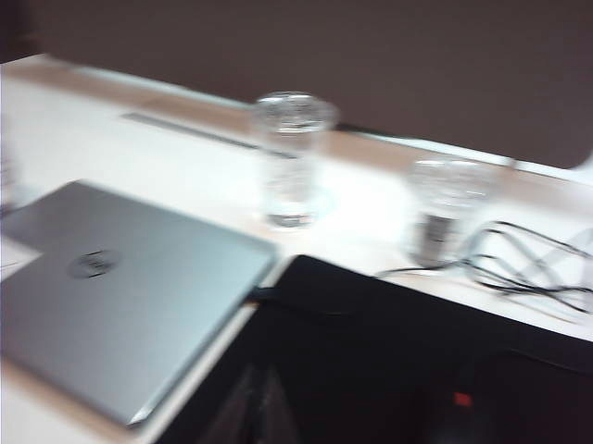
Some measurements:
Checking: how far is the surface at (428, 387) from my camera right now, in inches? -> 13.8
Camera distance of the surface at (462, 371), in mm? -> 367
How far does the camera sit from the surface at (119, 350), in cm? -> 36.0
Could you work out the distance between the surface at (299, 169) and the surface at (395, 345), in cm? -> 21.3
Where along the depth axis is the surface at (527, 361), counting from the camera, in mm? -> 378
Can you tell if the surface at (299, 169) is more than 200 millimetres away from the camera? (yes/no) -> yes
